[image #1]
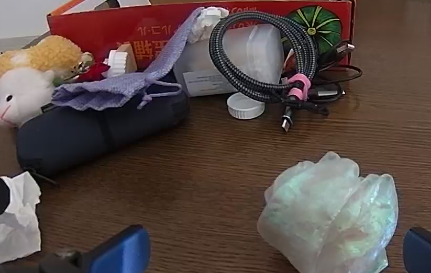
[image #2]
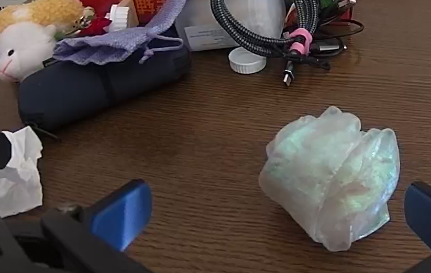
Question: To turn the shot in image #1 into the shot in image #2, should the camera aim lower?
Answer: yes

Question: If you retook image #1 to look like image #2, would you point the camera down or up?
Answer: down

